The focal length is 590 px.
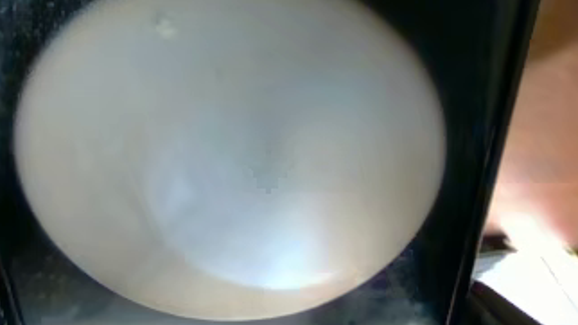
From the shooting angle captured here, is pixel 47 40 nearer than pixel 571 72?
Yes

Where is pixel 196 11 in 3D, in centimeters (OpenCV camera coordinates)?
(-1.0, -1.7, 6.4)

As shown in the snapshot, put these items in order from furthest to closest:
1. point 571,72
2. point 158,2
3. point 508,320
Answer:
point 571,72, point 508,320, point 158,2

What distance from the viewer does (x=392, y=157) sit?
7.4 cm

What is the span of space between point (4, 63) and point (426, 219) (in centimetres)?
5.7

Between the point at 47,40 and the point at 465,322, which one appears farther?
the point at 465,322

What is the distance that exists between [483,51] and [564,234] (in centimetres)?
75.6

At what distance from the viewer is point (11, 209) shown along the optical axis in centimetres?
7.7

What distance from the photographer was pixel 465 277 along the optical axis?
0.09m

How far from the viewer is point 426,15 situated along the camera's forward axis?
0.07 meters

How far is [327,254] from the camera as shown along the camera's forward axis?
8.1 cm

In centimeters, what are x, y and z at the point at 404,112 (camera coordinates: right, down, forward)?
(1.4, -0.6, 7.2)

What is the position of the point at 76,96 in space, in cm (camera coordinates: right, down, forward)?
(-2.6, -0.8, 6.8)

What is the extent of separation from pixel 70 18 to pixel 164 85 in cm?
1.3

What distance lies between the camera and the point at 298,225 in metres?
0.08

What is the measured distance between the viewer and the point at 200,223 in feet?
0.25

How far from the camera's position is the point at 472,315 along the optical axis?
0.306 ft

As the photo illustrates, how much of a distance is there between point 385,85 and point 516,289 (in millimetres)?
697

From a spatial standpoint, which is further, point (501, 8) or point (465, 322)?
point (465, 322)

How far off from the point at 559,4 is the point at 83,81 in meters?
0.31

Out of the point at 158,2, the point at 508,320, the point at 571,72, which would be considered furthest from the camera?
the point at 571,72

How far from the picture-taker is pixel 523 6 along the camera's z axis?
0.07 m
